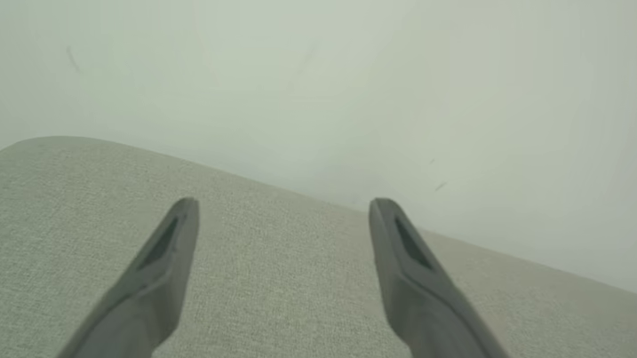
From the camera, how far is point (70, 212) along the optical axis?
0.332 meters

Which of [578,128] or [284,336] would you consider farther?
[578,128]

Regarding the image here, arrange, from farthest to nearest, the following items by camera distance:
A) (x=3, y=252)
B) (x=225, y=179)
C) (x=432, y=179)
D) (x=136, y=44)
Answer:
(x=432, y=179) > (x=136, y=44) > (x=225, y=179) > (x=3, y=252)

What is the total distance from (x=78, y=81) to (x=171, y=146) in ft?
0.527

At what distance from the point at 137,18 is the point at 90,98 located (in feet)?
0.460

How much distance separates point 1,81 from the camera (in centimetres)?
57.7

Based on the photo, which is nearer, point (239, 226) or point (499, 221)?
point (239, 226)

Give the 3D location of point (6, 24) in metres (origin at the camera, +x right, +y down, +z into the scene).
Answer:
(-0.430, -0.214, 0.543)

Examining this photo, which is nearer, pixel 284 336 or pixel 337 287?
pixel 284 336

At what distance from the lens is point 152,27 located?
1.835 ft

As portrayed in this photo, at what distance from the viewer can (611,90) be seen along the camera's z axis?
64.2cm

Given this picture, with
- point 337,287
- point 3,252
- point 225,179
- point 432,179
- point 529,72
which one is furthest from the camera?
point 432,179

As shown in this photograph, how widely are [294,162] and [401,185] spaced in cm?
17.1

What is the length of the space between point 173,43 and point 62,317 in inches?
16.68

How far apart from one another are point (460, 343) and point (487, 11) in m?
0.603

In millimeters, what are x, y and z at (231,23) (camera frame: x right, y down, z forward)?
(-117, -209, 565)

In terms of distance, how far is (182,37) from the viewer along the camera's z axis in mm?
568

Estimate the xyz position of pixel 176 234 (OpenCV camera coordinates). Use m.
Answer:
(-0.030, 0.012, 0.089)

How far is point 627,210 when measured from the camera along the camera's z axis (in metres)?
0.735

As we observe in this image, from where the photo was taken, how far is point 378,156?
666mm

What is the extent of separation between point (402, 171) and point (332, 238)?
0.289 m

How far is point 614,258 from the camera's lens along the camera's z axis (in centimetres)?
77.9

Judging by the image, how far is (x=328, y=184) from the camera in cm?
68.2
